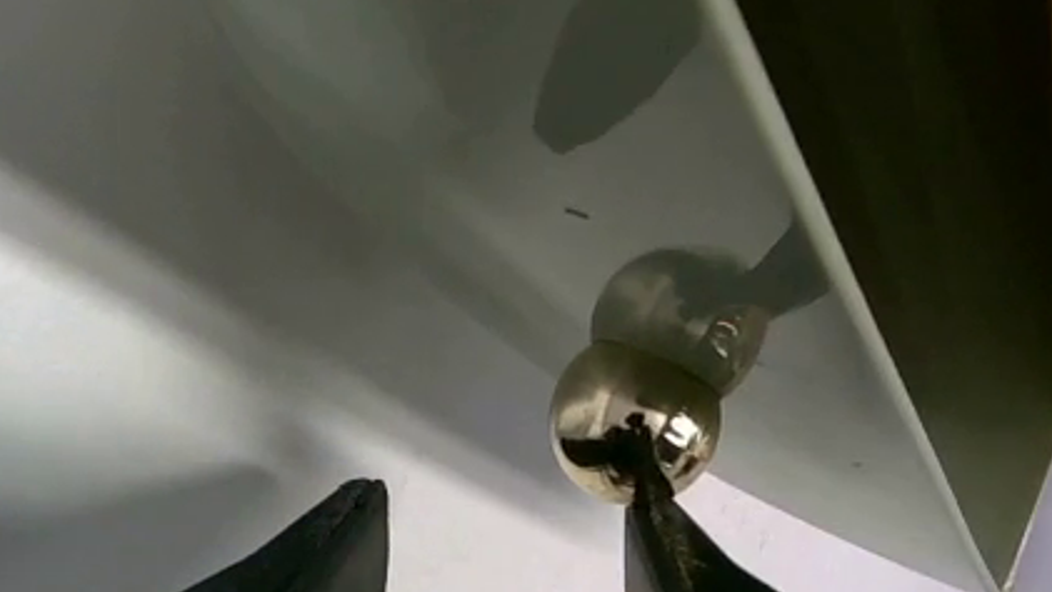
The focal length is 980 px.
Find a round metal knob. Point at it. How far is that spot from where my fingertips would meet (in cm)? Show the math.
Where the fingertips would meet: at (503, 504), depth ≈ 14.9 cm
Round metal knob: at (620, 398), depth ≈ 13.3 cm
Ahead = object depth - fingertip depth = 13.3 - 14.9 = -1.6 cm
Right of the fingertips ≈ 1.6 cm
Down from the fingertips ≈ -1.6 cm
Straight-line distance = √(ahead² + right² + down²) = √((-1.6)² + 1.6² + (-1.6)²) = 2.8 cm
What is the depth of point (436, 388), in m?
0.192
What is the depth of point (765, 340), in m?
0.127
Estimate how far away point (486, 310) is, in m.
0.180
